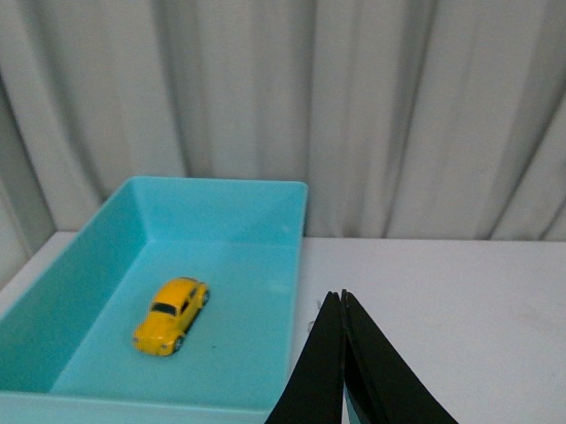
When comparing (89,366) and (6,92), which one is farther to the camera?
(6,92)

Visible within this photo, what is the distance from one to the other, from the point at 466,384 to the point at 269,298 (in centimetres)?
23.2

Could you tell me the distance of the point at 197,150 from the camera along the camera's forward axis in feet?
1.814

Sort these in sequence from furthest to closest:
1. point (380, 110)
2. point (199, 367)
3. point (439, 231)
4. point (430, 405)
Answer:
1. point (439, 231)
2. point (380, 110)
3. point (199, 367)
4. point (430, 405)

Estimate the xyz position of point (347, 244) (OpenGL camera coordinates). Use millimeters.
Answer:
(94, -47, -597)

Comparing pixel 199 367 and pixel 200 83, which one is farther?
pixel 200 83

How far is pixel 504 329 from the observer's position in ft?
1.525

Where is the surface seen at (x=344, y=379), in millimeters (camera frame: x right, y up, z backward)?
(11, -31, -76)

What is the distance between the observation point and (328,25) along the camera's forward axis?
1.415 feet

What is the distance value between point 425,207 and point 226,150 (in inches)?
11.00

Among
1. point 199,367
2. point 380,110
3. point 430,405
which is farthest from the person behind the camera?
point 380,110

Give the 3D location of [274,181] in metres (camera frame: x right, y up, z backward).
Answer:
(-0.011, 0.039, -0.536)

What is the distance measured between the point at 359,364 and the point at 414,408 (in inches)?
0.50

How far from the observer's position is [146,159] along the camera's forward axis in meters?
0.544

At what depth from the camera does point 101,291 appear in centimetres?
48.3

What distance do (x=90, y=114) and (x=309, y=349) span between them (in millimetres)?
544

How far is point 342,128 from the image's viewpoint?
50.2 centimetres

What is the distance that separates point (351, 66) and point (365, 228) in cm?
23.7

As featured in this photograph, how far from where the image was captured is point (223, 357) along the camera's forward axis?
428mm

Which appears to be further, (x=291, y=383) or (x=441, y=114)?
(x=441, y=114)

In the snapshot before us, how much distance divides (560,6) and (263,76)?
32.6 cm

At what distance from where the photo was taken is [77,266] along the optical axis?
0.442 m

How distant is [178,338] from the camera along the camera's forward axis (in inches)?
17.06
